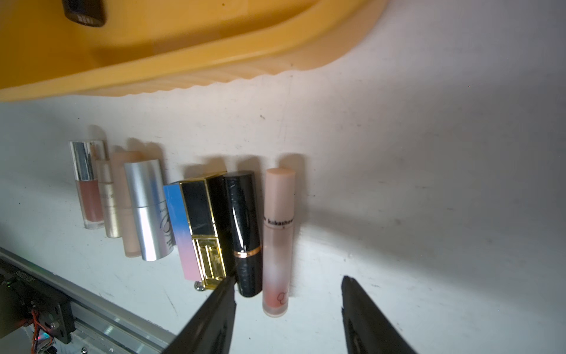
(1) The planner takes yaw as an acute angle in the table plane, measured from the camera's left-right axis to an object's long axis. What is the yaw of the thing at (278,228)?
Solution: About 88°.
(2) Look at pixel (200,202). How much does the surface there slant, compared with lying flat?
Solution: About 0°.
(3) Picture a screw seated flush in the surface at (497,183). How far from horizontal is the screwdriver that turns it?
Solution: About 90°.
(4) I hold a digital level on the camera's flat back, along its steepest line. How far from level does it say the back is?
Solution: About 23°.
